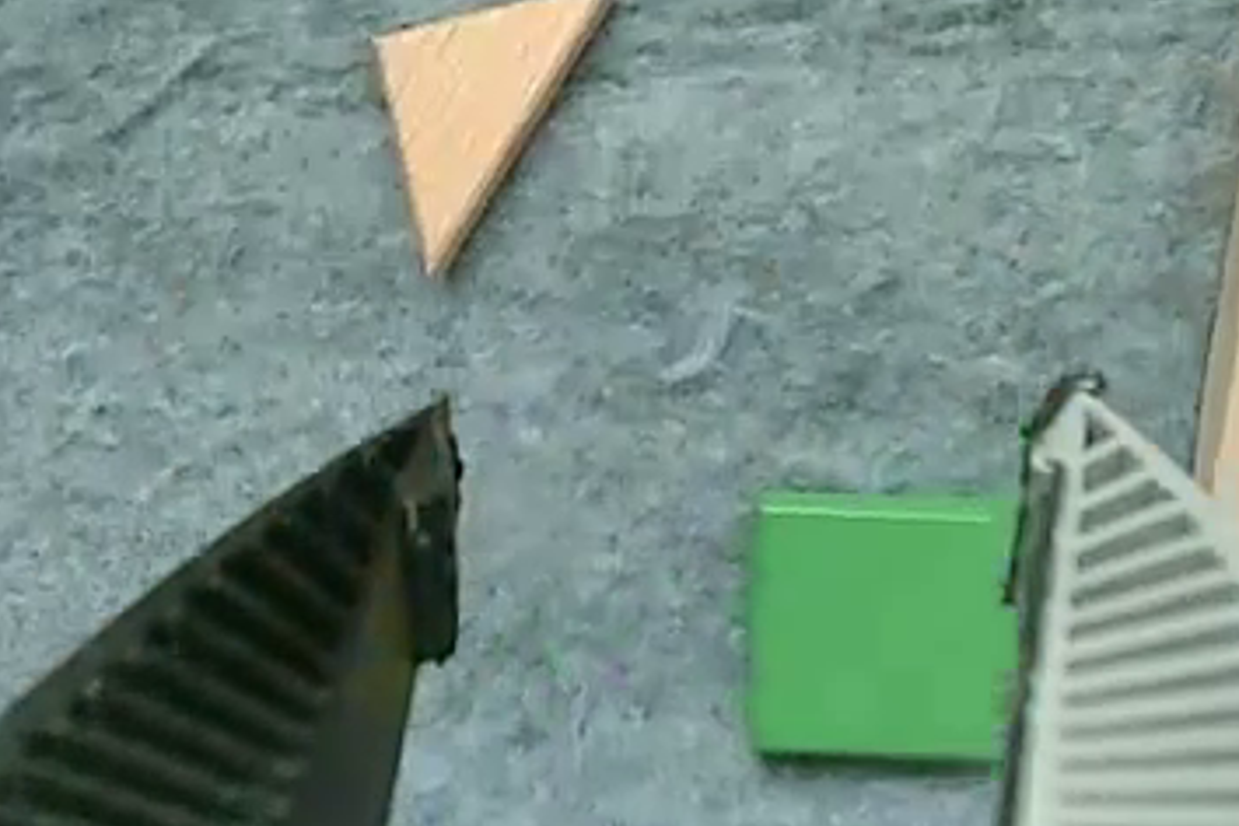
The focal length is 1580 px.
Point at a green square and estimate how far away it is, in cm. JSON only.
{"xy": [880, 624], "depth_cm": 21.1}
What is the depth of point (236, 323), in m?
0.226
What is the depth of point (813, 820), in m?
0.221
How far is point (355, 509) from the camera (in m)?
0.114
